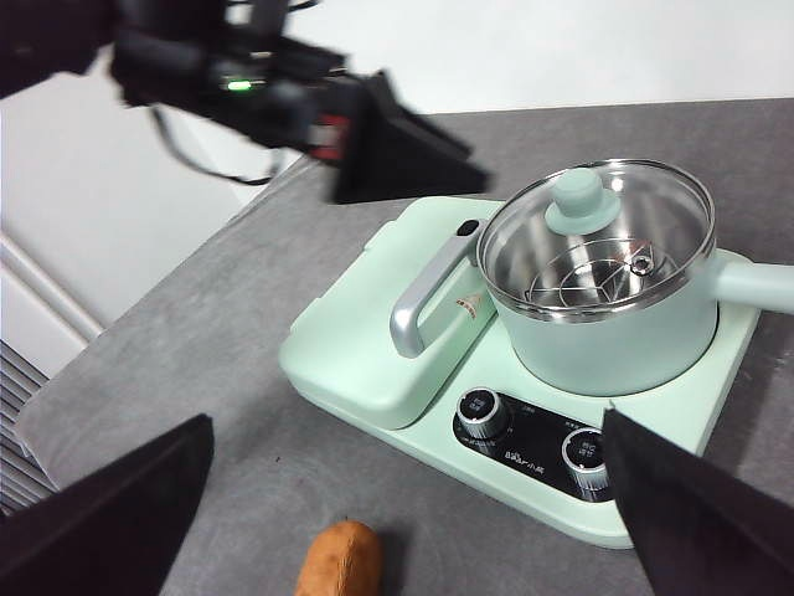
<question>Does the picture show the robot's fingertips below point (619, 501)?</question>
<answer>Nope.</answer>
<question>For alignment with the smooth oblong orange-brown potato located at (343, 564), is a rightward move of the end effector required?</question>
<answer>Nope.</answer>
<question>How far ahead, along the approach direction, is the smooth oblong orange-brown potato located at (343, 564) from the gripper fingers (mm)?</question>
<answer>About 190 mm, forward only.</answer>
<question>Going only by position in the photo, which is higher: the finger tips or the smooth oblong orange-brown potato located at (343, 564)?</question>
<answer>In the photo, the finger tips appear higher than the smooth oblong orange-brown potato located at (343, 564).</answer>
